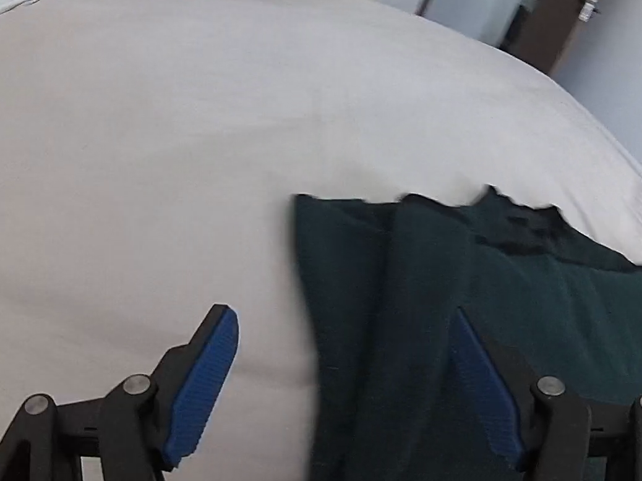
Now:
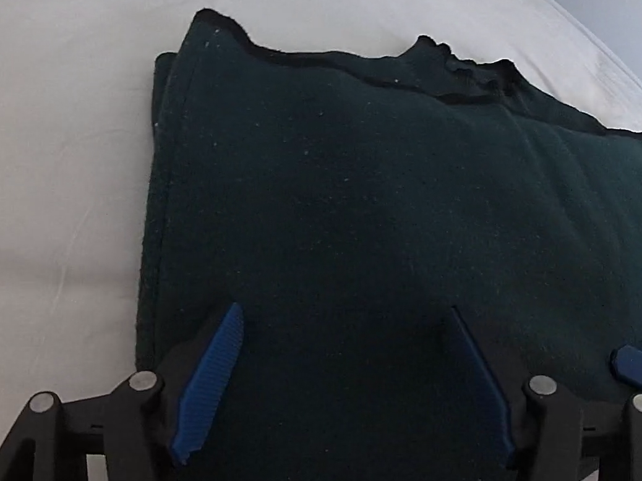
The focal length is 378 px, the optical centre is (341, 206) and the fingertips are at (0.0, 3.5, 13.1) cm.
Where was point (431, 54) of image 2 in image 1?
[495, 204]
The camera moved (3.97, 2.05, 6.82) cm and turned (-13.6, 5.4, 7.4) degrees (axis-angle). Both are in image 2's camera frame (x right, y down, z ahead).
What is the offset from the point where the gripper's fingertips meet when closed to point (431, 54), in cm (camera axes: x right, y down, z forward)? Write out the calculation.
In image 1: (495, 204)
Lens distortion: too large to triangulate
Depth ≈ 29.5 cm
Right of the camera ≈ 7.6 cm
Down from the camera ≈ -12.8 cm
From the fingertips = (right, down, depth) - fingertips = (7.6, -12.8, 29.5) - (0.0, 3.5, 13.1) = (7.6, -16.3, 16.4) cm
Between the fingers? no
